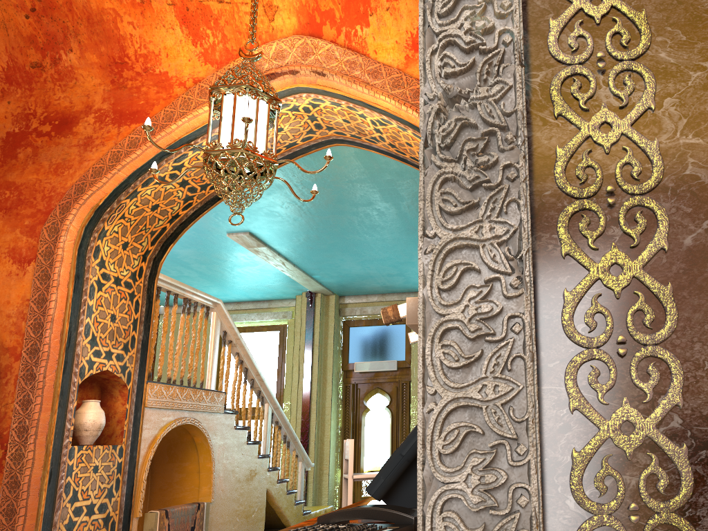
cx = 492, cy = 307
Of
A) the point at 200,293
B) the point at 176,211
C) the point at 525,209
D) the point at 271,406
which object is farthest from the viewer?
the point at 271,406

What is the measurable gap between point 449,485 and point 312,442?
37.2 feet

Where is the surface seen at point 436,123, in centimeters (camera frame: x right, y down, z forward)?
(-14, -41, 130)

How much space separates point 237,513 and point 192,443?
123 centimetres

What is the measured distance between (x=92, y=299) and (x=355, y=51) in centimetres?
313

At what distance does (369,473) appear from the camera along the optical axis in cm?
655

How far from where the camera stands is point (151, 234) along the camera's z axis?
5.78 metres

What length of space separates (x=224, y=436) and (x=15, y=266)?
3.11 meters

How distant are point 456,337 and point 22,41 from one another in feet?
20.1

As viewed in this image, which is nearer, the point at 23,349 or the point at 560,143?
the point at 560,143

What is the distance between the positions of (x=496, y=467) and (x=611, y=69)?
0.96 metres

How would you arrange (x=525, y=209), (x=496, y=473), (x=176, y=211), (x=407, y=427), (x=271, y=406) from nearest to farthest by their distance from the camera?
(x=496, y=473) < (x=525, y=209) < (x=176, y=211) < (x=271, y=406) < (x=407, y=427)

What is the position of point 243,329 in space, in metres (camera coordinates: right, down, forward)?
(-5.56, 0.48, 12.99)

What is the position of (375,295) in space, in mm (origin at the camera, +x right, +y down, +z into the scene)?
(-2606, -263, 12742)

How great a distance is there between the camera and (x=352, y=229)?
887 cm

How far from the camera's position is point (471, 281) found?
1.23m

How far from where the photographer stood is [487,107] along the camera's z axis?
1303 millimetres

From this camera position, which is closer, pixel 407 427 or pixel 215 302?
pixel 215 302

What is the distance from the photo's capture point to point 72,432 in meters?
4.87

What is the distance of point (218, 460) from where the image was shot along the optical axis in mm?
7121

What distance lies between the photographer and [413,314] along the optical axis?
5.50 m

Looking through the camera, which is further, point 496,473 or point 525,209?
point 525,209

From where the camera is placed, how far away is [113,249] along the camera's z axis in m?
5.42
